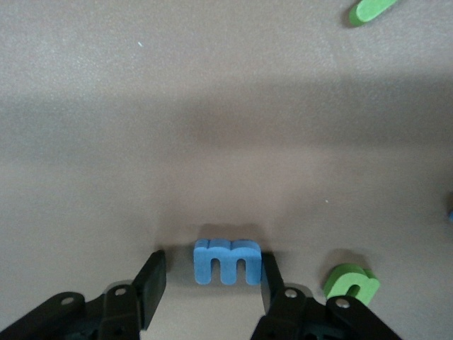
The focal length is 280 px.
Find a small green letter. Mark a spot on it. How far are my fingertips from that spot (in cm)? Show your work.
Where the fingertips would meet: pixel (211, 276), depth ~ 16.4 cm
Small green letter: pixel (350, 280), depth ~ 14.5 cm
Ahead = object depth - fingertip depth = 14.5 - 16.4 = -1.9 cm
Right of the fingertips ~ 7.5 cm
Down from the fingertips ~ -0.5 cm
Total distance = sqrt(ahead**2 + right**2 + down**2) = sqrt((-1.9)**2 + 7.5**2 + (-0.5)**2) = 7.8 cm
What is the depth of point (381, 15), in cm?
11.4
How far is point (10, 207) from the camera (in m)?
0.147
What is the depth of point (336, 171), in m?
0.135
